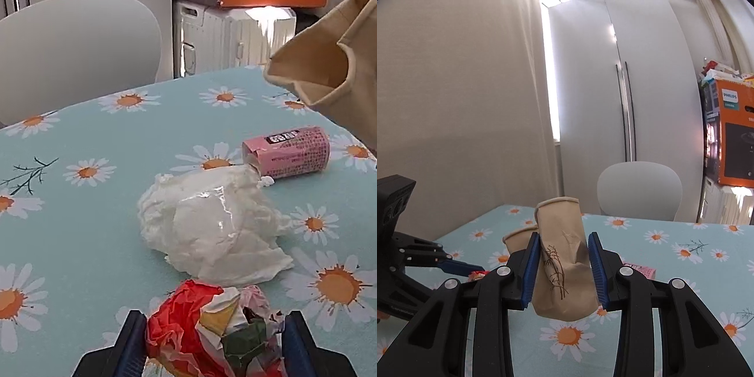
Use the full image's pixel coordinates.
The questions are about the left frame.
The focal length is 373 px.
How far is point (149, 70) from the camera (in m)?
0.77
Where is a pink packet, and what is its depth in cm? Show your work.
Location: (286, 153)
Edge pixels: (283, 131), (291, 176)
Apparent span = sqrt((291 - 283)^2 + (176 - 131)^2) = 46 px
Actual span: about 3.5 cm
Depth = focal length * actual span / apparent span = 373 * 3.5 / 46 = 28.4 cm
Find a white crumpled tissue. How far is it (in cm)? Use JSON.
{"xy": [213, 222], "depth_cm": 19.3}
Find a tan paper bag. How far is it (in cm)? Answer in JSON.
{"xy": [369, 101], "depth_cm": 11.3}
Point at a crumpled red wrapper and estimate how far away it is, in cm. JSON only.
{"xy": [213, 348], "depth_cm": 10.6}
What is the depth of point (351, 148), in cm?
32.6
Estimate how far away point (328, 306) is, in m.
0.20
